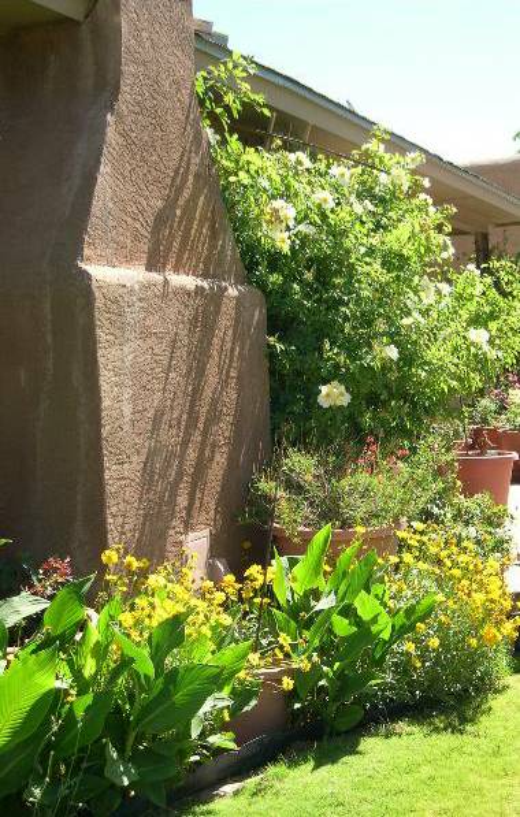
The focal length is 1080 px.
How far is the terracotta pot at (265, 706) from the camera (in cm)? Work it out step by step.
Endpoints: (289, 665), (241, 746)
Physical size ≈ 39.4 cm
Apparent size = √((289 − 241)² + (746 − 665)²) = 94 px
Distance = focal length × physical size ÷ apparent size = 1080 × 39.4 ÷ 94 = 452.7 cm
